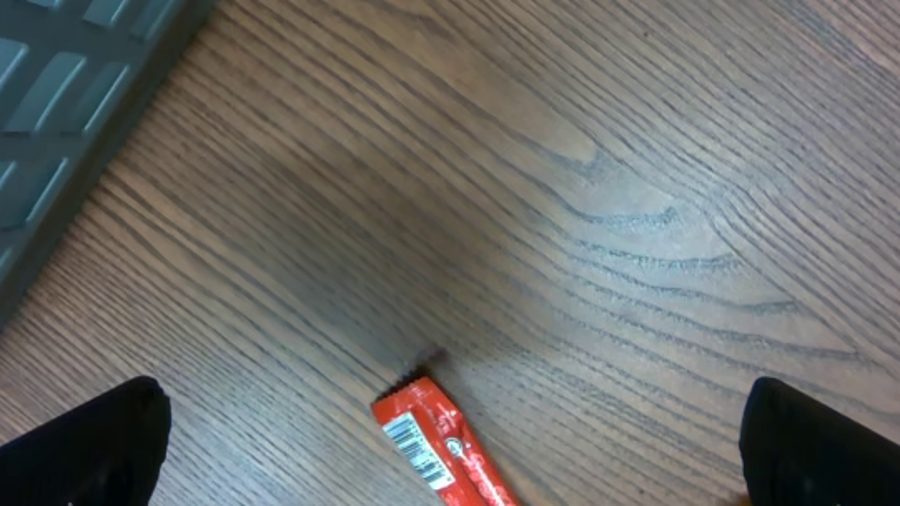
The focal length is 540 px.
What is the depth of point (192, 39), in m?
0.214
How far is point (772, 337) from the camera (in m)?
0.215
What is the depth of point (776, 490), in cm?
8.5
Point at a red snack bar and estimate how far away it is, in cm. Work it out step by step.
Location: (418, 415)
Edge pixels: (425, 477), (474, 437)
Size in pixels = sqrt((474 - 425)**2 + (477 - 437)**2) = 63 px
Real size ~ 2.6 cm
Distance = focal length * real size / size in pixels = 540 * 2.6 / 63 = 22.3 cm
